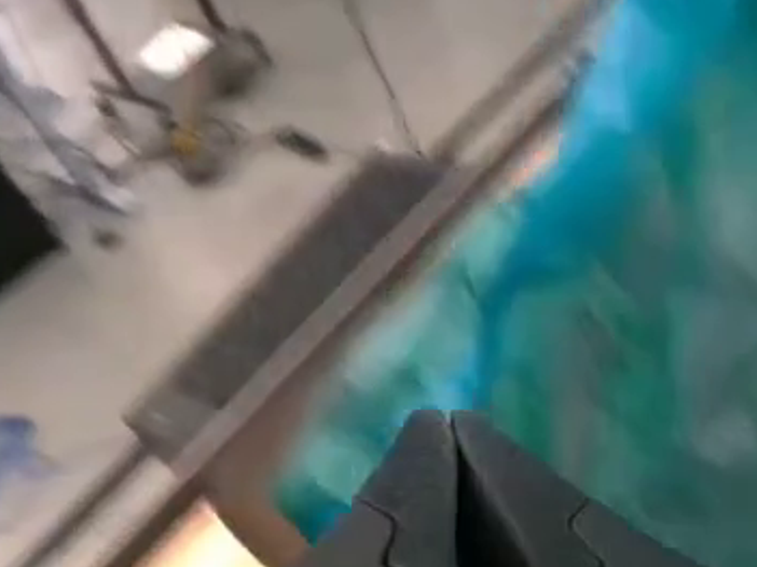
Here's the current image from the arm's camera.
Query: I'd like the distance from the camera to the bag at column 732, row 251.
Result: about 13.5 centimetres
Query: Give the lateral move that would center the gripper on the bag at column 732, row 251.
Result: right by 5.6 centimetres
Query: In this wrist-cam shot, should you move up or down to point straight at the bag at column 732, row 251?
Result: up
